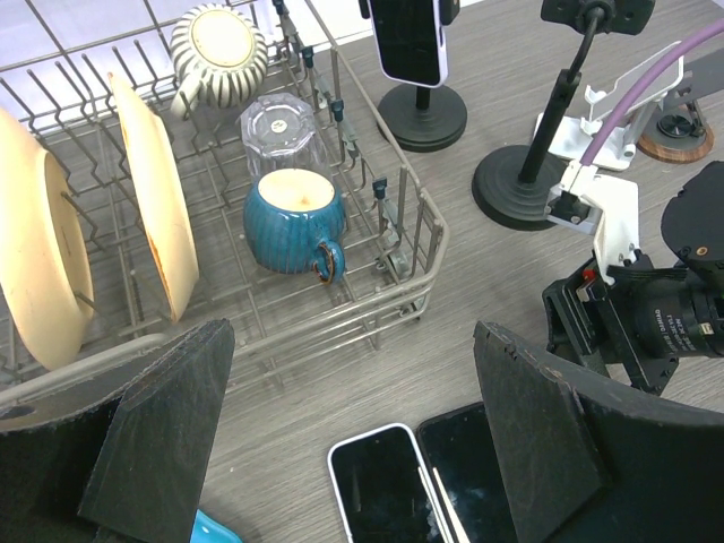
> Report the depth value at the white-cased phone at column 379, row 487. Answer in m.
0.352 m
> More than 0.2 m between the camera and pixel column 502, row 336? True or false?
false
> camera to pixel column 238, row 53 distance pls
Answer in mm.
453 mm
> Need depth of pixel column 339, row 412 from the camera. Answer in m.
0.392 m
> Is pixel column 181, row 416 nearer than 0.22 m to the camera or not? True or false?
true
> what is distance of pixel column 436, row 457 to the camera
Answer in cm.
36.1 cm
